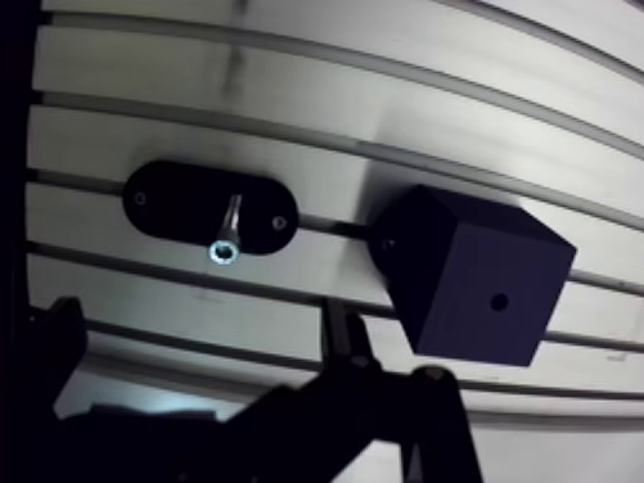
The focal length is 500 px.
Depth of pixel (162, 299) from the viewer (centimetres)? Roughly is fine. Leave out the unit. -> 31
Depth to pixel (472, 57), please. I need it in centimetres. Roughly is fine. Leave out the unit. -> 27
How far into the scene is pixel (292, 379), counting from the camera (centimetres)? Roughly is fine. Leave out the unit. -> 33
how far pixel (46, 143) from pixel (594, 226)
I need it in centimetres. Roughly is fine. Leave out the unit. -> 37
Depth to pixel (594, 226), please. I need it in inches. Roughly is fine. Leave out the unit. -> 12
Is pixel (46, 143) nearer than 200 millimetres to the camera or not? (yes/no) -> no
